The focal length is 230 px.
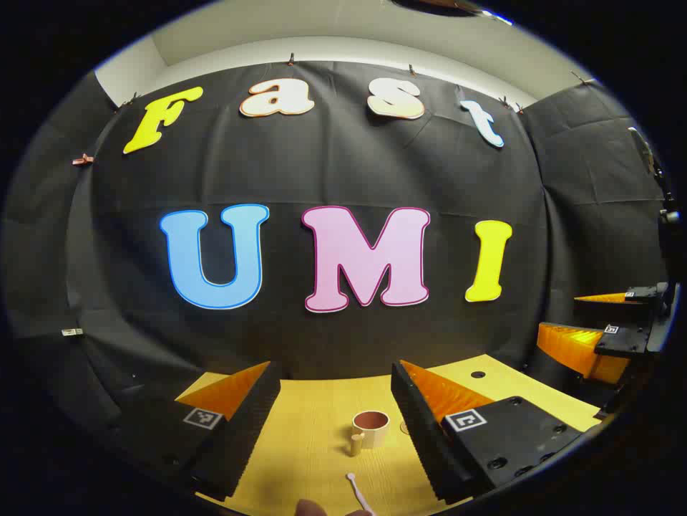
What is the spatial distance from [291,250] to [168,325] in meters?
0.483

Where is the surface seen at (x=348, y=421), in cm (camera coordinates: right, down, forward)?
(1.6, 46.1, 43.3)

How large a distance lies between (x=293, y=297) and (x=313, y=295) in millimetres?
57

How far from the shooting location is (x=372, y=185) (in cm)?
59.4

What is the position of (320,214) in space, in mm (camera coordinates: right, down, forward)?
(-59, -126, 576)

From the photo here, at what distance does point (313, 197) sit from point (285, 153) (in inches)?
6.68

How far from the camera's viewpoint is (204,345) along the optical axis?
1.862ft

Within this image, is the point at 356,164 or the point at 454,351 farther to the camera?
the point at 454,351

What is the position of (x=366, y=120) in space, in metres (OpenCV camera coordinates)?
(0.071, -0.478, 0.580)

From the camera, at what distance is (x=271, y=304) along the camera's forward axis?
0.584m

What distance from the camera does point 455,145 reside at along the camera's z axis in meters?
0.615

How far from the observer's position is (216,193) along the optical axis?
1.737ft

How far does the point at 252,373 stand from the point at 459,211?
2.277ft

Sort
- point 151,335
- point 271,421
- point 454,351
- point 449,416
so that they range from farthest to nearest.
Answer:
point 454,351 → point 151,335 → point 271,421 → point 449,416

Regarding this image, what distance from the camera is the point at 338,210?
581 mm

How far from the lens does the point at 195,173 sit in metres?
0.514

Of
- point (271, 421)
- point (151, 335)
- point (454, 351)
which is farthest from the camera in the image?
point (454, 351)

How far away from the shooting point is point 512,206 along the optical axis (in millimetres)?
639

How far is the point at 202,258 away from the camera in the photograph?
531 mm

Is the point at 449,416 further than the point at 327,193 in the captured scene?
No

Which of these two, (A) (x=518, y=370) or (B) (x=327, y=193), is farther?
(A) (x=518, y=370)

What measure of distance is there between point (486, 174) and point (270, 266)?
76.9 cm

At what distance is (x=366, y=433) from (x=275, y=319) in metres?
0.408
